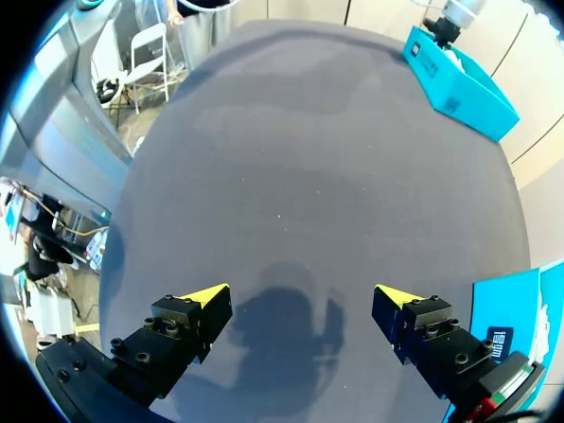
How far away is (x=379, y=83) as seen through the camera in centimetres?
36.4

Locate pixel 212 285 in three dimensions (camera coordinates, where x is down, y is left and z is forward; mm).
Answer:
(91, 89, 228)

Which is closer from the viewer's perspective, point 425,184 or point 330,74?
point 425,184

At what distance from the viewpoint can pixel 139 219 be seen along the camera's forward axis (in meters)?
0.263

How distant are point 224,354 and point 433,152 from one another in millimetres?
478

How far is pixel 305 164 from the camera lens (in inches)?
11.10

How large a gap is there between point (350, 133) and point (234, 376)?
0.401 metres

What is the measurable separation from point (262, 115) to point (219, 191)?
0.515 ft

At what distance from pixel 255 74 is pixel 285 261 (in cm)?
40.7

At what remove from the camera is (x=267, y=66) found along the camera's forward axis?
388 millimetres

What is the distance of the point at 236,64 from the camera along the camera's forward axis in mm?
401

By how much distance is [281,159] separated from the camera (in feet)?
0.939

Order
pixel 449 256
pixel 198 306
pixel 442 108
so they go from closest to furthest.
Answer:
pixel 198 306 → pixel 449 256 → pixel 442 108

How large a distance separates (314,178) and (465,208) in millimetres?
288

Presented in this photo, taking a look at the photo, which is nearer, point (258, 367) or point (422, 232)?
point (258, 367)

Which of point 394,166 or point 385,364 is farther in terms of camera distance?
point 394,166

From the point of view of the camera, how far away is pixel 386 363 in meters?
0.177

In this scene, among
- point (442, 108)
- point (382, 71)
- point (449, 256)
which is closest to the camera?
point (449, 256)

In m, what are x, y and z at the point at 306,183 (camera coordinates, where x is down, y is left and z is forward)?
(-0.039, -0.033, 0.271)

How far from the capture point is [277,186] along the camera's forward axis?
0.887ft

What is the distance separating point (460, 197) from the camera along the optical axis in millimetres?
255

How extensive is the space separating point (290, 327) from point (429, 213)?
0.859 feet

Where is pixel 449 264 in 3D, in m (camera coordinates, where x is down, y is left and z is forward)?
(0.082, -0.256, 0.217)
